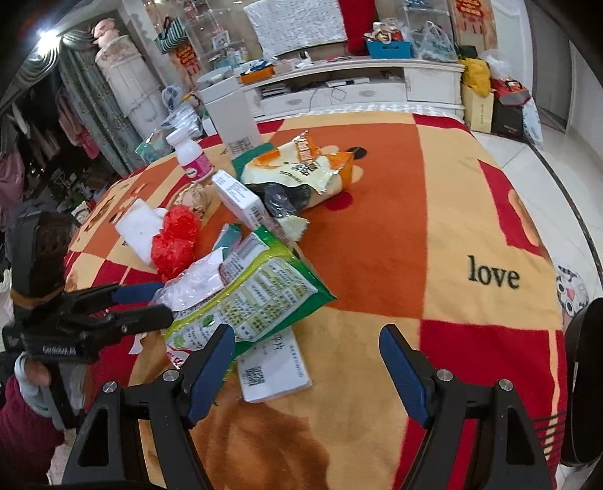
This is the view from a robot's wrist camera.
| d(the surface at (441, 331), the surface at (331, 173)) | 0.161m |
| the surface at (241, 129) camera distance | 0.313m |
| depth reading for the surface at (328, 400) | 0.136m |
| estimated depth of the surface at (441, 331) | 0.138m |
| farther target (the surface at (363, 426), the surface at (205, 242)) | The surface at (205, 242) |
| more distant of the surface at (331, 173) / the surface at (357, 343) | The surface at (331, 173) |
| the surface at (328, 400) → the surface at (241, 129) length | 0.372m |
